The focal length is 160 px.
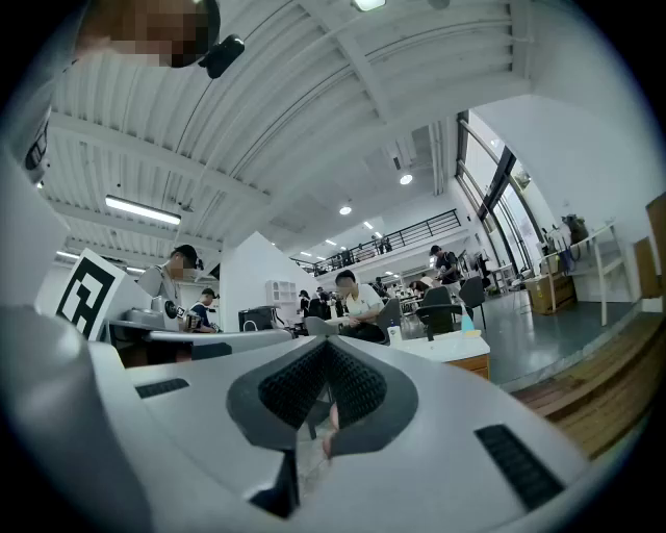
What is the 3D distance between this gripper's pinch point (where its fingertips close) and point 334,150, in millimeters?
1939

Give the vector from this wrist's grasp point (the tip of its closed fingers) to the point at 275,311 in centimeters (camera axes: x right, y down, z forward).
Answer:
(-106.8, 94.7, 277.1)

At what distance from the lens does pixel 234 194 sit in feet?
5.873

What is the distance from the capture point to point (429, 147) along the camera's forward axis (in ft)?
13.684

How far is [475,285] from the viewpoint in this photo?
1710mm

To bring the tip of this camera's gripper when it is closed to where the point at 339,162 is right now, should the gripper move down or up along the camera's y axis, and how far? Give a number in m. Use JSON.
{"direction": "up", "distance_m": 1.162}

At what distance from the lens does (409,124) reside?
119.5 centimetres

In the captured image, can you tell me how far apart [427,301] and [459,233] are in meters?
4.983

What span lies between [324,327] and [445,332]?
1.336m

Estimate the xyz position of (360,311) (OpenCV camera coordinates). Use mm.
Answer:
(310, 532, 1562)

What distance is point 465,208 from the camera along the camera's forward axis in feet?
14.635

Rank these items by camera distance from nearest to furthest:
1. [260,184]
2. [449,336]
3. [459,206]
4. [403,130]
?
[449,336]
[403,130]
[260,184]
[459,206]

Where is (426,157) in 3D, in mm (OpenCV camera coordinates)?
(3492, -3754, 4604)

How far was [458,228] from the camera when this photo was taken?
5050mm

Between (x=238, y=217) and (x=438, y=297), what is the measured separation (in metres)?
3.447

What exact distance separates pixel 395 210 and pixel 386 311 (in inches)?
263.33

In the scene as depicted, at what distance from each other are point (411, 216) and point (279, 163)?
6.465 metres

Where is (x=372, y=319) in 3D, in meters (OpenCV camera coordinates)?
(0.404, 0.572, 1.447)

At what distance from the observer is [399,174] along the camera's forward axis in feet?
17.986

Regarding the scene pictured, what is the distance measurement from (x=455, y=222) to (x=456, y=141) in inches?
126.24

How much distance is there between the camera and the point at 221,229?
269.3 centimetres

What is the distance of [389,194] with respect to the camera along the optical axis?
654.0 cm

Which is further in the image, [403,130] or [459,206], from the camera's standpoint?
[459,206]

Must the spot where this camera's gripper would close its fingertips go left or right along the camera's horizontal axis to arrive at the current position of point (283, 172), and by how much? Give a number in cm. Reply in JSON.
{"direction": "left", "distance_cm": 60.3}

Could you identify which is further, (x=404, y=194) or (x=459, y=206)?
(x=404, y=194)

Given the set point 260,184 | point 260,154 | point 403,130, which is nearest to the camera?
point 403,130

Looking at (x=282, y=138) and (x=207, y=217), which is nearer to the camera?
(x=282, y=138)
